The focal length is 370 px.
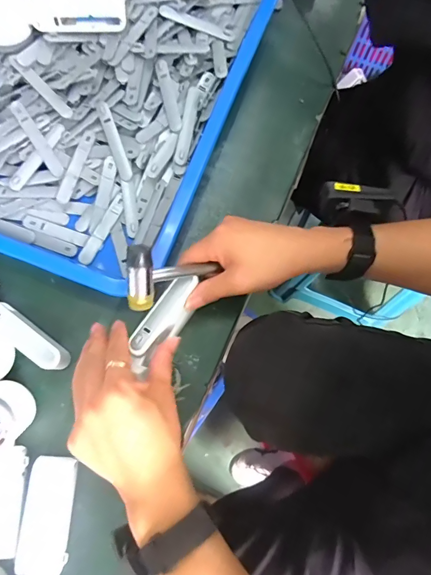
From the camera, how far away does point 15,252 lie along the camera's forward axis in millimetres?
392

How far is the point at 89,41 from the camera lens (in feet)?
1.52

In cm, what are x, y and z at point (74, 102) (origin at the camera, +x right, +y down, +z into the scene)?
(-16.6, -21.4, 44.7)

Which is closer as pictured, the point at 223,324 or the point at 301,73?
the point at 223,324

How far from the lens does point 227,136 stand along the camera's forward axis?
473 millimetres

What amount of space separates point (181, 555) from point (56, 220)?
36.8 centimetres

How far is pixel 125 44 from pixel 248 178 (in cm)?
21.3

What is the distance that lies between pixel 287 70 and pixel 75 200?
315 millimetres

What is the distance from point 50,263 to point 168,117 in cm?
21.7

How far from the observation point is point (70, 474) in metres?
0.37

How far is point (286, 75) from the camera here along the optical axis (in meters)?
0.49

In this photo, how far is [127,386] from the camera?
0.29 meters

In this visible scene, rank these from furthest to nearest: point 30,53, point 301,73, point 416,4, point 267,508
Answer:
point 267,508 > point 301,73 > point 30,53 > point 416,4

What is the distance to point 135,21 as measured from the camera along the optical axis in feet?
1.54

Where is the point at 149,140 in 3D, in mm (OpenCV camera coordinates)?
(-79, -170, 447)

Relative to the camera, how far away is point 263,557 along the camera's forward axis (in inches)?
20.84

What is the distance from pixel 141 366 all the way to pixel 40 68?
0.37m

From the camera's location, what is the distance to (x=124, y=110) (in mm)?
446

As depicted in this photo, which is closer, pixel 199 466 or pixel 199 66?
pixel 199 66

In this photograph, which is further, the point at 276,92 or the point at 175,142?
the point at 276,92

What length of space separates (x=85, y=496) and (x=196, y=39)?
0.55m

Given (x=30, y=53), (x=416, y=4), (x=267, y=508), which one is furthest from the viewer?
(x=267, y=508)

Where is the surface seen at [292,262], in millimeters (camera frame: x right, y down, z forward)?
(72, -21, 349)
